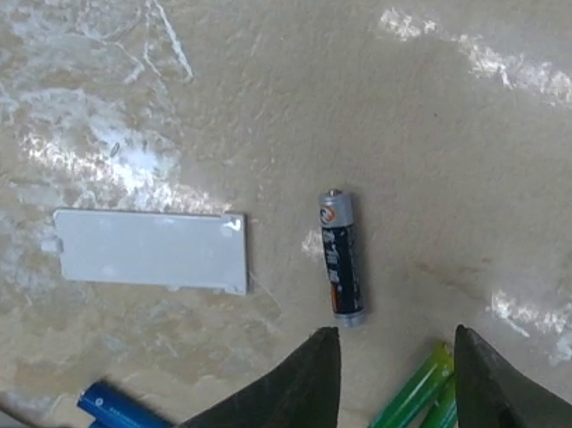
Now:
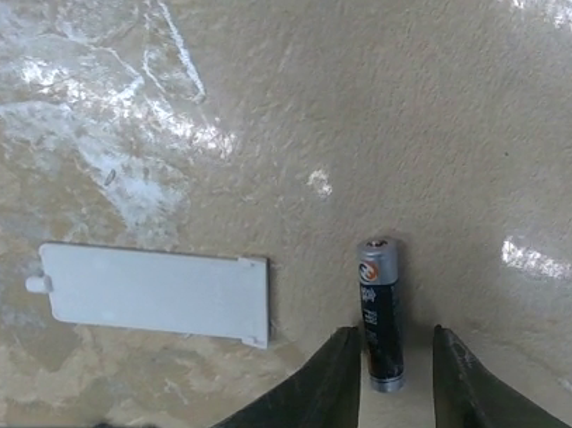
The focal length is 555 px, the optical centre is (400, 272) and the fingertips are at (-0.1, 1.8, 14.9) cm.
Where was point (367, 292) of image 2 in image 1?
[327, 234]
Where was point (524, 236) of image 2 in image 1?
[457, 184]
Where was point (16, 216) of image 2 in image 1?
[35, 187]
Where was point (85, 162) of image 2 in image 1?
[94, 137]
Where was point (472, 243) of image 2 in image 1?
[414, 193]
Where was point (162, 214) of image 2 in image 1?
[157, 179]
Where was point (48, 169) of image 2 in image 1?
[64, 144]
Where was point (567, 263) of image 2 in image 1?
[494, 206]
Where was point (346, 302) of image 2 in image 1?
[312, 249]
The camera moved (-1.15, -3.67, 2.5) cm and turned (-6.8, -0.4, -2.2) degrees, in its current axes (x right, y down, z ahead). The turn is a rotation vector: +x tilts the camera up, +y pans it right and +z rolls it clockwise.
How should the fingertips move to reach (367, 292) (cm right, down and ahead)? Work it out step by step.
Match in image 1: (327, 234)
Lens distortion: small
With the camera's turn undone = (327, 234) rotated by (6.8, 0.4, 2.2) degrees = (333, 164)
Shift in y = 164 − 292 = -128 px
Pixels from centre = 164 − 272 = -108 px
Depth = (focal length × move down − pixels from centre × move ahead) / shift = (555 × (-3.67) − (-108) × 2.5) / (-128) = (-2036.85 − (-270)) / (-128) = -1766.85 / (-128) = 13.8 cm
Right of the camera = (x − centre x) × depth / focal length = (367 − 400) × 13.8 / 555 = -0.8 cm
Down from the camera = (y − centre y) × depth / focal length = (292 − 272) × 13.8 / 555 = 0.5 cm
Offset = (right, down, depth) − fingertips = (-0.8, 0.5, 13.8) − (-0.1, 1.8, 14.9) = (-0.7, -1.3, -1.1) cm
Would closing now pinch that exact spot? maybe
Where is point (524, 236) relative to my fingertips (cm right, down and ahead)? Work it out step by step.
Match in image 1: (457, 184)
Lens distortion: small
With the camera's turn undone = (457, 184) rotated by (6.8, 0.4, 2.2) degrees = (467, 117)
Shift in y = 117 − 236 = -119 px
Pixels from centre = 117 − 272 = -155 px
Depth = (focal length × move down − pixels from centre × move ahead) / shift = (555 × (-3.67) − (-155) × 2.5) / (-119) = (-2036.85 − (-387.5)) / (-119) = -1649.35 / (-119) = 13.9 cm
Right of the camera = (x − centre x) × depth / focal length = (524 − 400) × 13.9 / 555 = 3.1 cm
Down from the camera = (y − centre y) × depth / focal length = (236 − 272) × 13.9 / 555 = -0.9 cm
Offset = (right, down, depth) − fingertips = (3.1, -0.9, 13.9) − (-0.1, 1.8, 14.9) = (3.2, -2.7, -1.0) cm
Would closing now pinch that exact spot? no
